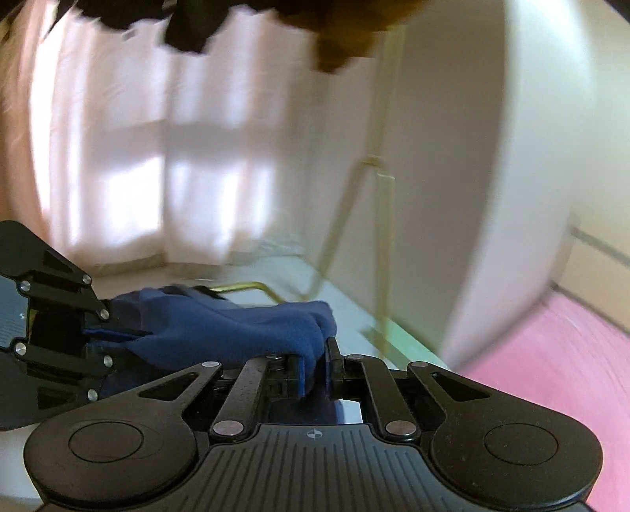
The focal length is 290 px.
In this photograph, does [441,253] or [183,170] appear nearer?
[441,253]

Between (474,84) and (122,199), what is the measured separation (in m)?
1.14

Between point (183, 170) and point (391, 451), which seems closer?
point (391, 451)

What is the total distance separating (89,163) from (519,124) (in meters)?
1.26

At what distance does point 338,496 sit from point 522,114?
26.77 inches

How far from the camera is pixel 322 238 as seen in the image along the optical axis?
44.39 inches

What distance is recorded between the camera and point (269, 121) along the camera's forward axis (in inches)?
38.76

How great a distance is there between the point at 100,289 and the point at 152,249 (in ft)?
0.91

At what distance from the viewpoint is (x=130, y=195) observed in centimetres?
91.2

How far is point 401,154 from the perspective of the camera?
0.68 m

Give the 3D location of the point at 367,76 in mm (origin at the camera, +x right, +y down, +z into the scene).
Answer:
(154, -598, 765)

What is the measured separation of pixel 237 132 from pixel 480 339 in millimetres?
1061

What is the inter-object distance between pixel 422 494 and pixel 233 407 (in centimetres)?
4.7

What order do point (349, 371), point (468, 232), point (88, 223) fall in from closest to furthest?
1. point (349, 371)
2. point (468, 232)
3. point (88, 223)

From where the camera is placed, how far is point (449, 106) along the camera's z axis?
1.709ft

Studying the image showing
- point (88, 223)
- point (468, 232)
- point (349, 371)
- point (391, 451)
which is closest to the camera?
point (391, 451)

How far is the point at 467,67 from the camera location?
1.476 ft

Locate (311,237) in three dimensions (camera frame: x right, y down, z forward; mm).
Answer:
(-28, -136, 1202)

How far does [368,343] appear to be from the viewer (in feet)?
2.53

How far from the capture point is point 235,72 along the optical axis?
84.2 cm

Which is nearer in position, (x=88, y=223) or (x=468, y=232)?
(x=468, y=232)

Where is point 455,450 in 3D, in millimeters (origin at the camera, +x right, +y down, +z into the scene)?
(29, 37, 48)

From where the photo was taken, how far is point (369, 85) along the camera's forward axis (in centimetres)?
76.7
